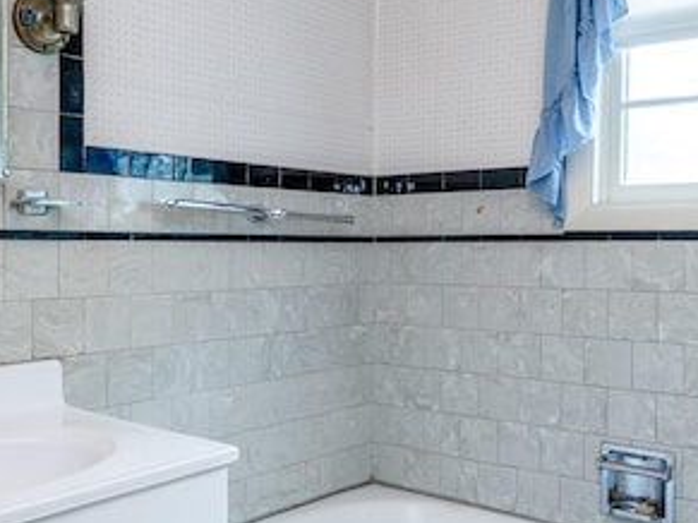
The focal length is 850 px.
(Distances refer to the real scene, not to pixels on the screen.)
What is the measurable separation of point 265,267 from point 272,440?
51cm

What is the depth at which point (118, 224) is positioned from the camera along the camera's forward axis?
205 cm

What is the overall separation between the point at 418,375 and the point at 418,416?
5.2 inches

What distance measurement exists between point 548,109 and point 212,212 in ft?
3.17

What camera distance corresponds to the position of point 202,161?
2281 millimetres

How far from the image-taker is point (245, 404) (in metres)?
2.40

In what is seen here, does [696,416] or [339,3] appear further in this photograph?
[339,3]

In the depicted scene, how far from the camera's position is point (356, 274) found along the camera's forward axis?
9.21 feet

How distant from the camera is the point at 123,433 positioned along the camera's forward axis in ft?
5.51

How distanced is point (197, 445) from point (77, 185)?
28.9 inches

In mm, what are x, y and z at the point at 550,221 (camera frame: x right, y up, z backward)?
(574, 112, -2438)

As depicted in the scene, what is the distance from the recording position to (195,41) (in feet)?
7.47

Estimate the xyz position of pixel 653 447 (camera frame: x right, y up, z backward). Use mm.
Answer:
(809, -496, -2264)

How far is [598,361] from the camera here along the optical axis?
2.36 meters

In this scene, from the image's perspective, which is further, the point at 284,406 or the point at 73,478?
the point at 284,406

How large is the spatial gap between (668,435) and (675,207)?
600mm

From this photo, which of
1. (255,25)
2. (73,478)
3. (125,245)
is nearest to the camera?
(73,478)

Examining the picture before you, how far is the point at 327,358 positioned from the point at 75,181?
104cm

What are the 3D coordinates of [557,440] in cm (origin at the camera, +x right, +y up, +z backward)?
(60, -51, -243)

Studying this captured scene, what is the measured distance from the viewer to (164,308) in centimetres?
216

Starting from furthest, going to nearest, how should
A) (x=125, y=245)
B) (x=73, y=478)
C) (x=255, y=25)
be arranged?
(x=255, y=25), (x=125, y=245), (x=73, y=478)

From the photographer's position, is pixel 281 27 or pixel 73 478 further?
pixel 281 27

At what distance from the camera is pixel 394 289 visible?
278 cm
